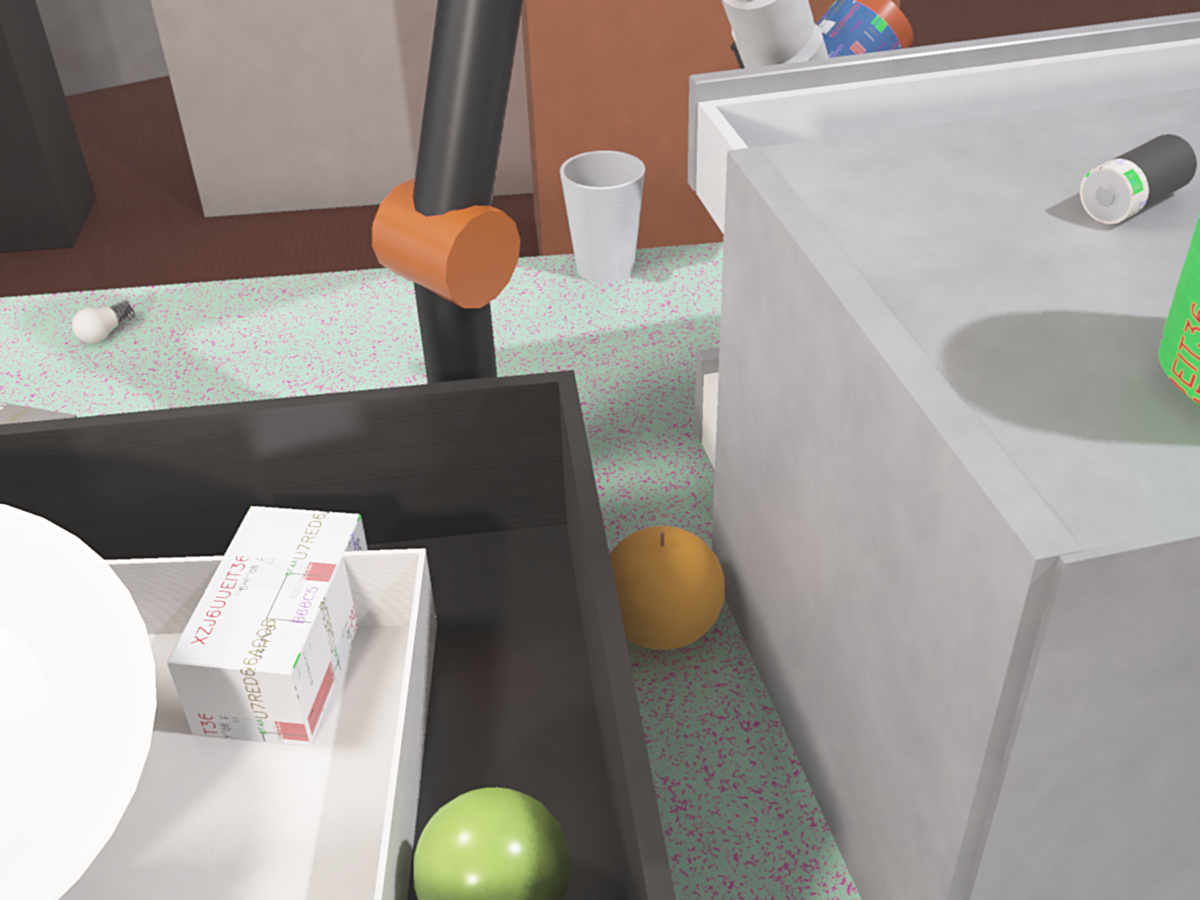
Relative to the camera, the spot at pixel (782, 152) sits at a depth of 619mm.
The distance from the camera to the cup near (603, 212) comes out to 1029mm.
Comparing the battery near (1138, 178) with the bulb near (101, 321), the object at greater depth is the bulb.
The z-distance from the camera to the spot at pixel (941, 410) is 450mm.
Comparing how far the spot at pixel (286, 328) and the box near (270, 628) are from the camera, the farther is the spot at pixel (286, 328).
